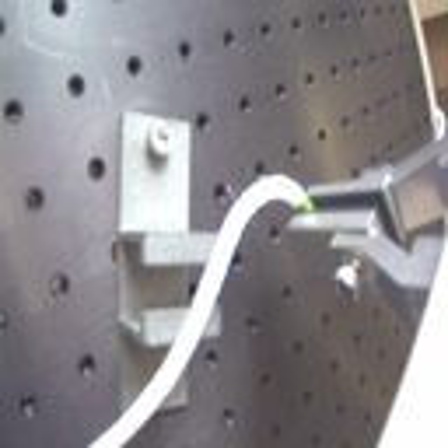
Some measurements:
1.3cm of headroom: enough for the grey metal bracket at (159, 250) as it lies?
no
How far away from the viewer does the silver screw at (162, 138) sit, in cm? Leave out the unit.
13.6
